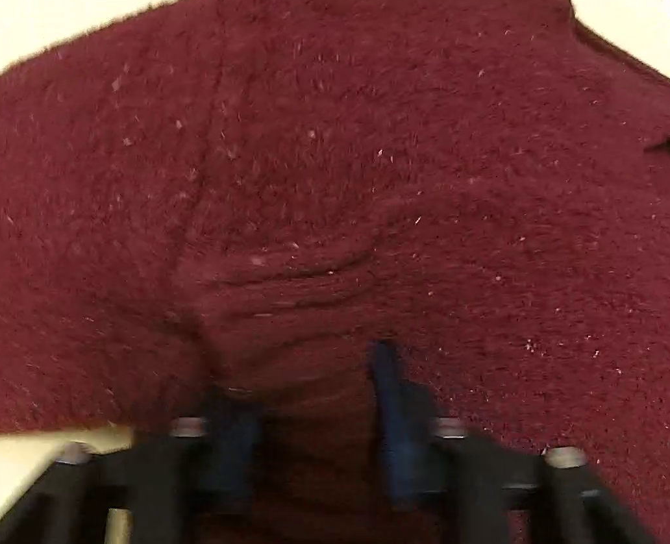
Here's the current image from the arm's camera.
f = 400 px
Q: Depth to pixel column 578, row 341, please. I need it in mm.
A: 112 mm.
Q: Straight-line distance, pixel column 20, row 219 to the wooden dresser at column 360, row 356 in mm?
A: Can't see any wooden dresser.
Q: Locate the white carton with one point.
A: White carton not found.
Q: Could you estimate how far pixel column 463, row 95 is from the camera in mm?
A: 118 mm.
Q: Camera distance of the sweater at column 314, row 174 in mm?
A: 107 mm.
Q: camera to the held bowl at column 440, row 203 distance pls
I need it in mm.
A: Not in frame.
